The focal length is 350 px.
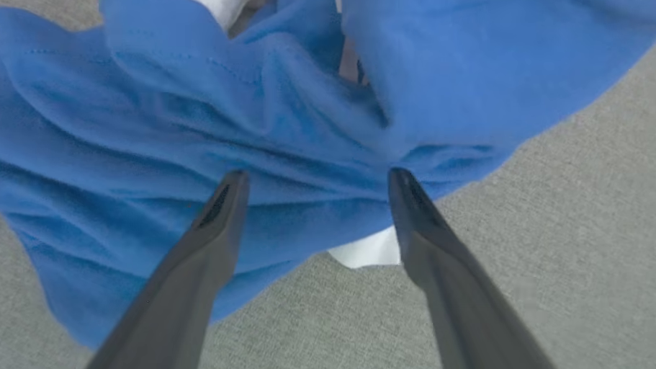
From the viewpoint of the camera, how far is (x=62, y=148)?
118 millimetres

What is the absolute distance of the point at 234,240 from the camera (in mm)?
88

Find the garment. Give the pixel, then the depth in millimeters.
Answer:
(169, 125), 120 millimeters

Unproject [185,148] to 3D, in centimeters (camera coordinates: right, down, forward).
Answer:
(-4.8, -1.2, 11.4)

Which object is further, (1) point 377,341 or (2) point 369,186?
(1) point 377,341

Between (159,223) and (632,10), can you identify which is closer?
(632,10)

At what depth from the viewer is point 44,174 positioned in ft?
0.39

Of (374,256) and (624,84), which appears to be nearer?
(374,256)

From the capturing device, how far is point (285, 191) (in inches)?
4.66

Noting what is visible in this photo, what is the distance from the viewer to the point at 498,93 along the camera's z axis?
9.7cm

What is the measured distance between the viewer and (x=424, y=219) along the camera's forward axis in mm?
86

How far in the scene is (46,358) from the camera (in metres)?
0.14

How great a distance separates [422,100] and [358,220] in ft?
0.17

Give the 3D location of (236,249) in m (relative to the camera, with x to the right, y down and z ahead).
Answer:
(-0.024, 0.017, 0.091)

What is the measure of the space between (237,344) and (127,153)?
0.09 m

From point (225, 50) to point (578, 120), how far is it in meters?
0.17

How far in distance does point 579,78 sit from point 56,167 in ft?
0.55

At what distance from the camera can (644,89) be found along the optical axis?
186mm
